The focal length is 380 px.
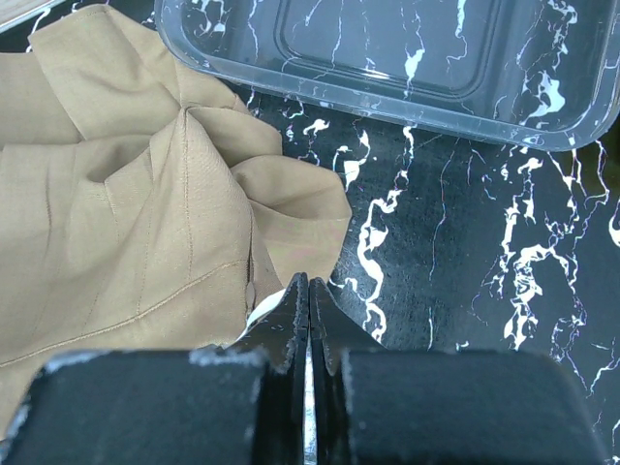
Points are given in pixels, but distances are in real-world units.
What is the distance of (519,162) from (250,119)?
233mm

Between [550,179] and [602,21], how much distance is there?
14.8 cm

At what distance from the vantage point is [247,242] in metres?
0.223

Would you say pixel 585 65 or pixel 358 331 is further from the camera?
pixel 585 65

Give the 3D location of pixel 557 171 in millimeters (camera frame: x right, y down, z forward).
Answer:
(213, -57, 329)

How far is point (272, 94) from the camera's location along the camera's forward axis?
1.070 feet

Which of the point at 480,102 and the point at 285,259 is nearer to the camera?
the point at 285,259

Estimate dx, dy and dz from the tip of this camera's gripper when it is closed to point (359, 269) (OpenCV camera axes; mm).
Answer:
(41, 9, 176)

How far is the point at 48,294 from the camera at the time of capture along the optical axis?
11.41 inches

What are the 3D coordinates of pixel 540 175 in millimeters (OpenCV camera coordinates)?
(198, -53, 329)

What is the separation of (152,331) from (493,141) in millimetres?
248

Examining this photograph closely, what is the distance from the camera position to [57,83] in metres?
0.309

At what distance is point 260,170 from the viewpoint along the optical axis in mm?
290

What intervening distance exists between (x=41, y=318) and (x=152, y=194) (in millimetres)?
134

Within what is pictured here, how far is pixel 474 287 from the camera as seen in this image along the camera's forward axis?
325mm

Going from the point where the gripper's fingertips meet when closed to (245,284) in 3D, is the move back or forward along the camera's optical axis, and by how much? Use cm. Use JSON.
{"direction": "forward", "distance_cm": 6.9}

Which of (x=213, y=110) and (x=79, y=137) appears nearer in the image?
(x=213, y=110)

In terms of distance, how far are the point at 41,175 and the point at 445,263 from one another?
334 millimetres

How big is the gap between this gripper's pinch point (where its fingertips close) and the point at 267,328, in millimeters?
58

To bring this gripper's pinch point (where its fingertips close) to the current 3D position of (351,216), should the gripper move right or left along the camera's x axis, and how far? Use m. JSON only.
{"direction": "right", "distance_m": 0.032}

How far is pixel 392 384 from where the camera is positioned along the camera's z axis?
0.114ft

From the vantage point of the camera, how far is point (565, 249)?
1.072ft

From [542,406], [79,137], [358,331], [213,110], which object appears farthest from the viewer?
[79,137]

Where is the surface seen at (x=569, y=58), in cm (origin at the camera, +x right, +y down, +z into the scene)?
(22.6, -15.7, 33.2)

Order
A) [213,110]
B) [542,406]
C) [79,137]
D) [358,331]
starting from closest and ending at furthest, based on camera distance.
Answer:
[542,406] → [358,331] → [213,110] → [79,137]

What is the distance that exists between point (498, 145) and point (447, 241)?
96 mm

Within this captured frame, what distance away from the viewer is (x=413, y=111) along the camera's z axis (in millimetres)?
242
